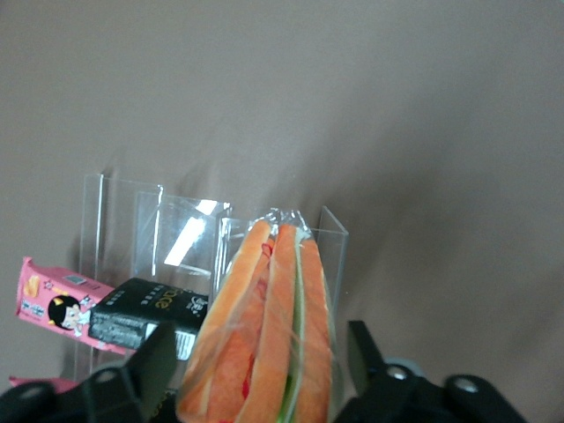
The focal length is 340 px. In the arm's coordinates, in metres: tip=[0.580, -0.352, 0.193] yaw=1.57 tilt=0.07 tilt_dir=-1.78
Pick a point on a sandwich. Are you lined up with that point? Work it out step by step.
Sandwich: at (273, 335)
Spot straight below the gripper: (264, 328)
Offset right in the image ≈ 0.007 m
Offset up in the image ≈ 0.008 m, after correcting for the viewing angle (in raw pixels, the point is below the landing spot)
Image right, in the arm's axes = (cos(yaw), sin(yaw)) = (cos(1.57), sin(1.57)) = (0.001, 1.000)
Image up, in the arm's axes = (-sin(yaw), cos(yaw)) = (-1.000, 0.001)
Move = offset right × image right + offset up × image up = 0.007 × (0.001, 1.000) + 0.008 × (-1.000, 0.001) = (-0.008, 0.007) m
Goal = tip + move = (0.580, -0.352) + (-0.008, 0.007) = (0.572, -0.345) m
Length of the move = √((-0.008)² + 0.007²) = 0.011 m
Lined up (within 0.02 m)? 0.011 < 0.02, so yes
